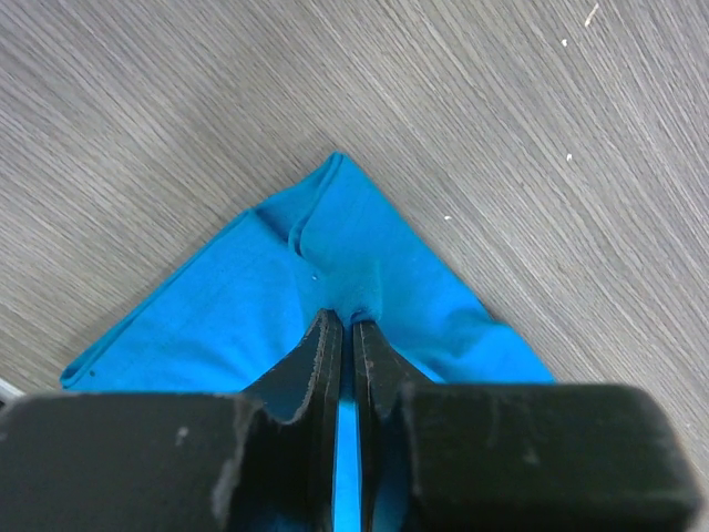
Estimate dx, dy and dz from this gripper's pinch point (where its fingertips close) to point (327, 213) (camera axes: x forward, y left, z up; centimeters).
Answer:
(6.1, 1.0, 4.5)

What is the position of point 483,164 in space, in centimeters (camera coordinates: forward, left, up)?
(22.2, -6.5, 5.3)

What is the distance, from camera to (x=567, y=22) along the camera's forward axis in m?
0.209

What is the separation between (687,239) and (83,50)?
32.9cm

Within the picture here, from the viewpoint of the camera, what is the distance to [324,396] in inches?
3.21

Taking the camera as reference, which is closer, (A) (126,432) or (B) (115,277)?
(A) (126,432)

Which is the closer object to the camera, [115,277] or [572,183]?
[115,277]

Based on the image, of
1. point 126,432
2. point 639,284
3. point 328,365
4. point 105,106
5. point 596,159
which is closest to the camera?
point 126,432

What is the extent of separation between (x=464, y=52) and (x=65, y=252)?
0.690 ft

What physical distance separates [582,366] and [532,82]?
6.76 inches

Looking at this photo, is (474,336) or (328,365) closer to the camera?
(328,365)

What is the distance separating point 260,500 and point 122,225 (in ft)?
0.643

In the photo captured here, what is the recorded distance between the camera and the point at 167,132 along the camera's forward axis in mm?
195

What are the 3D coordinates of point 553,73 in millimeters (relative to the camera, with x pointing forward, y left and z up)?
(215, -98, 97)

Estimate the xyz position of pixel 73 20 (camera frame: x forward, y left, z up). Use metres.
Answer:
(0.177, 0.116, 0.102)

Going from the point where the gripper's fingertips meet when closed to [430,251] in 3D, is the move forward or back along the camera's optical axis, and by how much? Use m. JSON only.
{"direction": "forward", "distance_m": 0.079}

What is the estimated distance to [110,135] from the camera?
191mm

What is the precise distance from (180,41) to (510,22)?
15.1 centimetres

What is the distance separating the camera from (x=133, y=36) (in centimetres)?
18.2

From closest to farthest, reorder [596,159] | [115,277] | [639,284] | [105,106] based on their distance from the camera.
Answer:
1. [105,106]
2. [115,277]
3. [596,159]
4. [639,284]

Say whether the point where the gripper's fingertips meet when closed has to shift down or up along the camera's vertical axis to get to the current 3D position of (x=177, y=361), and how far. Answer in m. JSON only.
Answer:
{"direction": "down", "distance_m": 0.028}

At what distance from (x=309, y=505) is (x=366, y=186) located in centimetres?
16.4

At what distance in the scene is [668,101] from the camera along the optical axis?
9.00 inches

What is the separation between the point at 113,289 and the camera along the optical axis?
0.210 meters

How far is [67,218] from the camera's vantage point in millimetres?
198

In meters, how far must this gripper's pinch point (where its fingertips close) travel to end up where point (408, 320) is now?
0.092

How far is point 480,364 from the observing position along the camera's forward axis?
248mm
